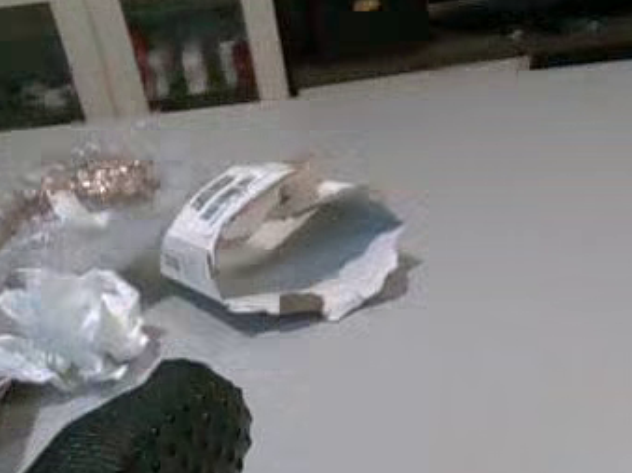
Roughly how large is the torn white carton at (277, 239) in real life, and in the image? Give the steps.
Physical span ≈ 9.6 cm
Endpoints: (168, 231), (397, 248)
Span in pixels = √((397 − 168)² + (248 − 231)²) = 230 px
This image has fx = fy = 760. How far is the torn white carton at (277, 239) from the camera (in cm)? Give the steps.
Distance from the camera = focal length × physical span ÷ span in pixels = 760 × 9.6 ÷ 230 = 31.7 cm
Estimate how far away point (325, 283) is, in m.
0.31
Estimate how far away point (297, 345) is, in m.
0.29
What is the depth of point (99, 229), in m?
0.31
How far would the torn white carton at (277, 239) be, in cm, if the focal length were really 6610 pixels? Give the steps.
Distance from the camera = focal length × physical span ÷ span in pixels = 6610 × 9.6 ÷ 230 = 275.9 cm
